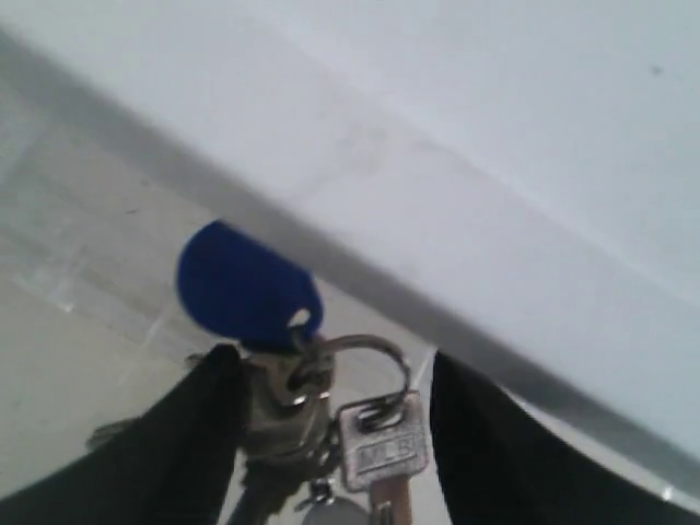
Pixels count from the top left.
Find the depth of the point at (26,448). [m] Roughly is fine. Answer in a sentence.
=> The estimated depth of the point at (26,448) from the camera is 0.27 metres.
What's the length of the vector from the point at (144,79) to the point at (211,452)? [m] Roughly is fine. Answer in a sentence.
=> As the crow flies, the point at (144,79) to the point at (211,452) is 0.06 metres.
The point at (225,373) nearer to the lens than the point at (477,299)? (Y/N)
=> N
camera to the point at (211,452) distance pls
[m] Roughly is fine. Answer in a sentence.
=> The camera depth at the point at (211,452) is 0.09 metres.
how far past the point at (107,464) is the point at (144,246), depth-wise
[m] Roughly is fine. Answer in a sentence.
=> The depth gap between the point at (107,464) and the farther point at (144,246) is 0.24 metres.
